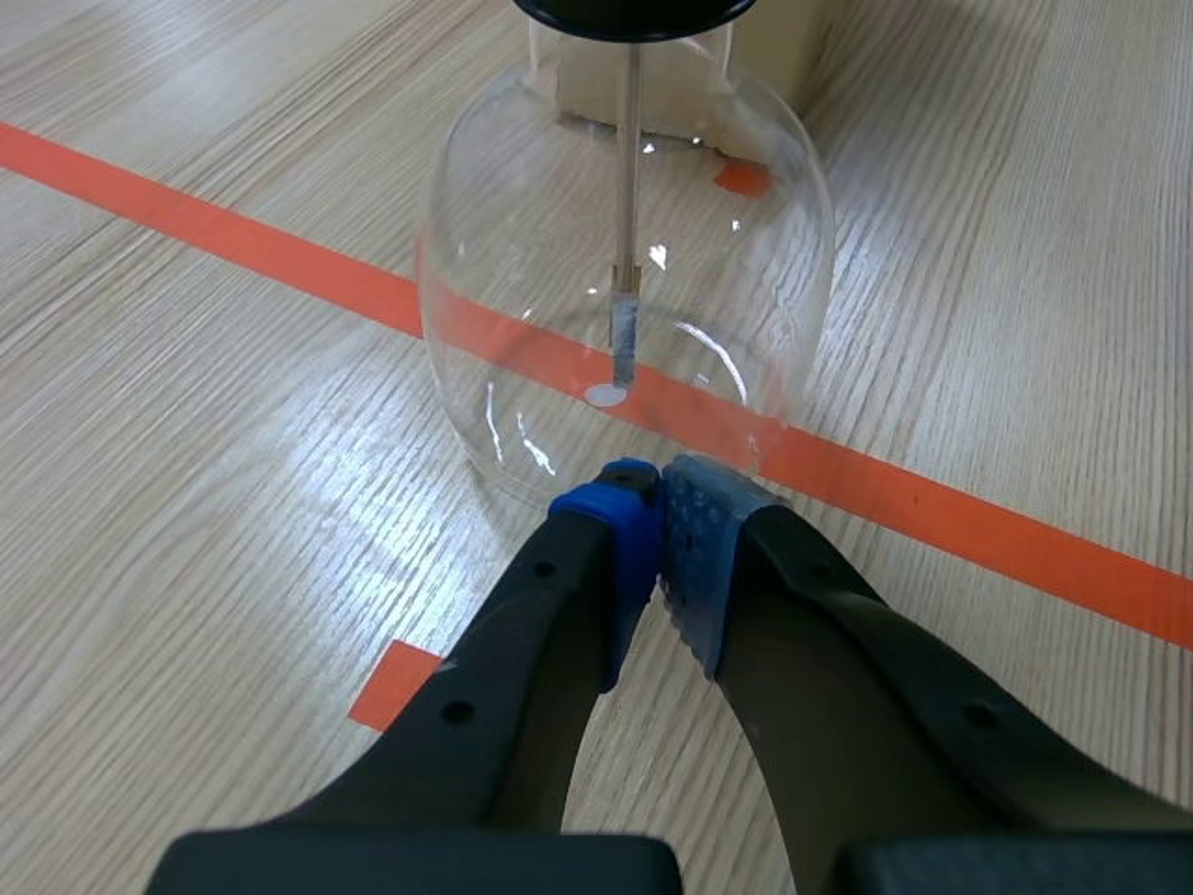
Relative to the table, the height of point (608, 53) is 4.3 inches.
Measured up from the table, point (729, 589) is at 2.8 inches.
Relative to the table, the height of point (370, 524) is 0.0 inches.
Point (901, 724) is 3.8 inches above the table.
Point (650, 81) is 4.1 inches above the table.
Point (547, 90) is 4.0 inches above the table.
